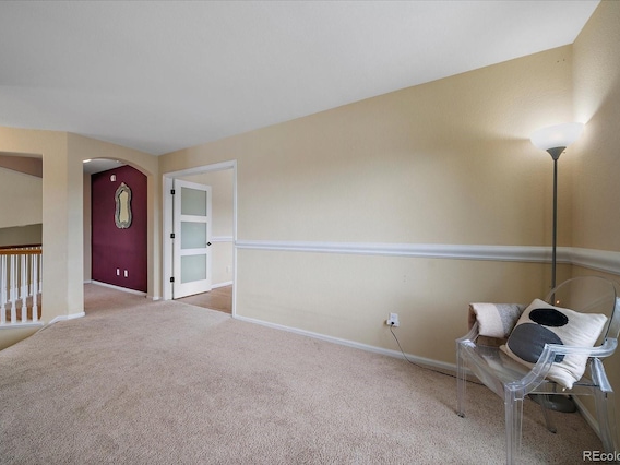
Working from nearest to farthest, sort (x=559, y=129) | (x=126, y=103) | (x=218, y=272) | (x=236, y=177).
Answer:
(x=559, y=129), (x=126, y=103), (x=236, y=177), (x=218, y=272)

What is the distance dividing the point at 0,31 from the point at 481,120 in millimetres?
3186

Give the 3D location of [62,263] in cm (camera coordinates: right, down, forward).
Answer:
(-306, 39, 298)

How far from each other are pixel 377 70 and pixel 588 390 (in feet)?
7.13

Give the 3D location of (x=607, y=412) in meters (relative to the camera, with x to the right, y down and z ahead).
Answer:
(1.23, 0.75, 1.06)

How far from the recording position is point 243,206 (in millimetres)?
3034

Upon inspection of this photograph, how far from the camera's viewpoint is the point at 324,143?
2.50 metres

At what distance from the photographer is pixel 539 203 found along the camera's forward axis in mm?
1690

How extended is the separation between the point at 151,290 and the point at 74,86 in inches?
116

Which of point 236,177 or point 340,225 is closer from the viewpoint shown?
point 340,225

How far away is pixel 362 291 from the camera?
2.30 m

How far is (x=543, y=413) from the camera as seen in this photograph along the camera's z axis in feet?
4.82

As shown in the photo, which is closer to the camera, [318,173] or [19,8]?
[19,8]

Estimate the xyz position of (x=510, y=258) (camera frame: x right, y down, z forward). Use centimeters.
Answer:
(139, 18, 176)

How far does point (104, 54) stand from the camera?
5.44 feet

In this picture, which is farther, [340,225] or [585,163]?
[340,225]

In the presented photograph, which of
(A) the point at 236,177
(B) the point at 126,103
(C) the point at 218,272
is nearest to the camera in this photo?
(B) the point at 126,103

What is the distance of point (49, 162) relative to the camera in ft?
9.69

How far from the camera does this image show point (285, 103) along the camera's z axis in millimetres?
2363

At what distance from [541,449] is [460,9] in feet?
7.51

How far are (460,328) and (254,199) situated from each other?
2.37 m

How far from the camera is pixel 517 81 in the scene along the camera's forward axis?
5.76 ft

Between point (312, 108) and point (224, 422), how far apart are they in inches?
102
